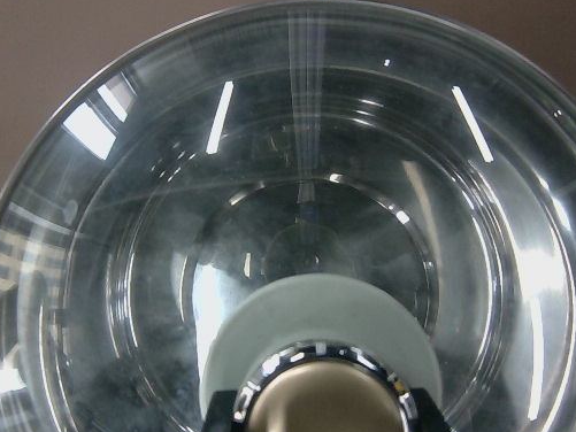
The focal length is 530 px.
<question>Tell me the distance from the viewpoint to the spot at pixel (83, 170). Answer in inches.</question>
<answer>Approximately 7.8in</answer>
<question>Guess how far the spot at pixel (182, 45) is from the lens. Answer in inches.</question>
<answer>Approximately 7.3in</answer>
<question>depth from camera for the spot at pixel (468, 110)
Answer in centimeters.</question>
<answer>Approximately 19.5cm</answer>
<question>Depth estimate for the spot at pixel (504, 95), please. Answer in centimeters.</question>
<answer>Approximately 18.3cm</answer>
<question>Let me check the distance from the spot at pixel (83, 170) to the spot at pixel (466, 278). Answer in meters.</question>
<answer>Approximately 0.172m</answer>
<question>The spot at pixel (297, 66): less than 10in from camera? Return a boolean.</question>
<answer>True</answer>
